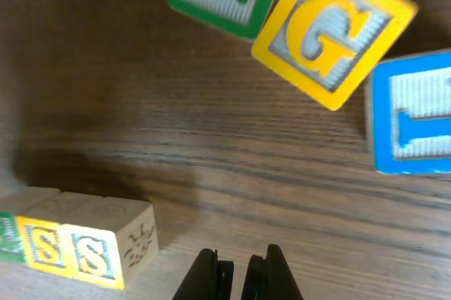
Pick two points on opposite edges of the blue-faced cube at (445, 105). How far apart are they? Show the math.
Physical span ~ 3.1 cm
Edge pixels: (444, 51), (448, 172)
Span in pixels = sqrt((448 - 444)**2 + (172 - 51)**2) = 121 px
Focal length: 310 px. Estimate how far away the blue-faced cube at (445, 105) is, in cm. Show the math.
Distance from the camera = focal length * physical span / span in pixels = 310 * 3.1 / 121 = 7.9 cm
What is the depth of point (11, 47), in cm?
15.9
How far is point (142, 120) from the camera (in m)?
0.144
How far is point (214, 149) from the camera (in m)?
0.136
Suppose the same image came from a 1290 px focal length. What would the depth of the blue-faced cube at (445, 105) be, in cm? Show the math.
Distance from the camera = focal length * physical span / span in pixels = 1290 * 3.1 / 121 = 33.0 cm
